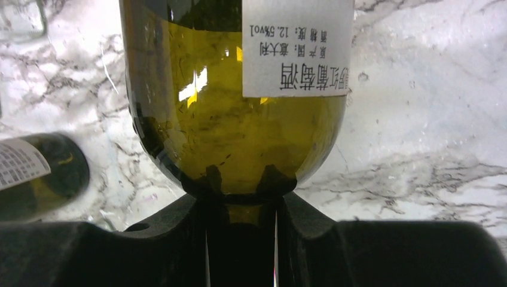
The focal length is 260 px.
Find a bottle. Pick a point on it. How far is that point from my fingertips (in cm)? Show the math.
Where the fingertips would meet: pixel (245, 178), depth ≈ 14.9 cm
Bottle: pixel (45, 171), depth ≈ 20.8 cm
Ahead = object depth - fingertip depth = 20.8 - 14.9 = 5.9 cm
Right of the fingertips ≈ -16.5 cm
Down from the fingertips ≈ 0.3 cm
Total distance = √(ahead² + right² + down²) = √(5.9² + (-16.5)² + 0.3²) = 17.5 cm
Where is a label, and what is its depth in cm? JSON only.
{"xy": [296, 30], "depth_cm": 7.4}
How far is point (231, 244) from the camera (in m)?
0.11
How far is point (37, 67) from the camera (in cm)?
23.7
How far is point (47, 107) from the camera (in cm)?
24.6
